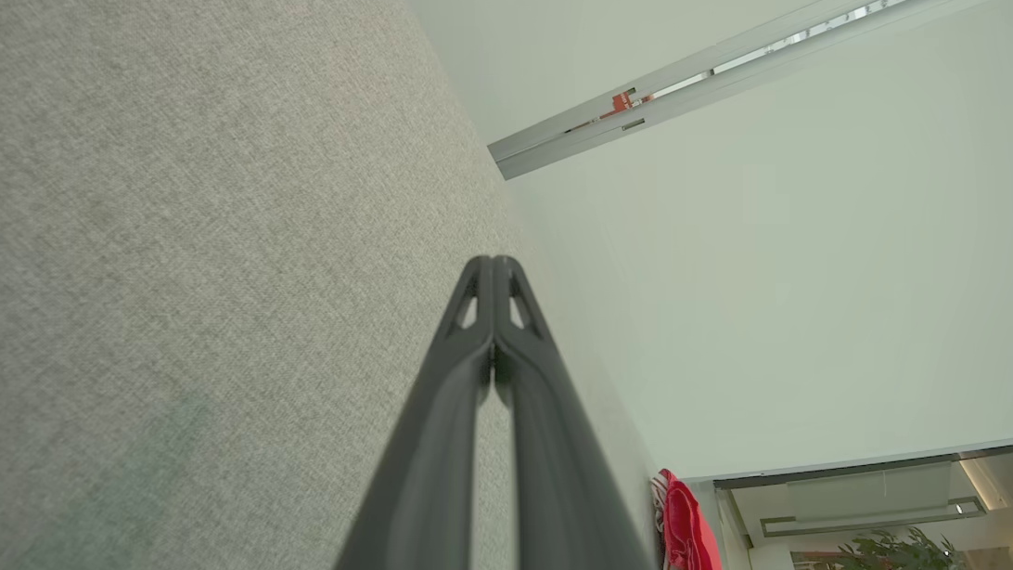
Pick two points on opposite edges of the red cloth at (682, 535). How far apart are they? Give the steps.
Physical size ≈ 5.3 cm
Opposite edges: (664, 540), (710, 528)
Apparent size = √((710 - 664)² + (540 - 528)²) = 48 px
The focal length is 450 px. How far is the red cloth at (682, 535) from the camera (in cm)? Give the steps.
Distance = focal length × physical size / apparent size = 450 × 5.3 / 48 = 49.7 cm
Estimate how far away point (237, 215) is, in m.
0.17
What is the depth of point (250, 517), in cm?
14.9
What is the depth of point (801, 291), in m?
0.80
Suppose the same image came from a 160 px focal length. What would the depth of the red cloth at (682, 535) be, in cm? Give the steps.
Distance = focal length × physical size / apparent size = 160 × 5.3 / 48 = 17.7 cm
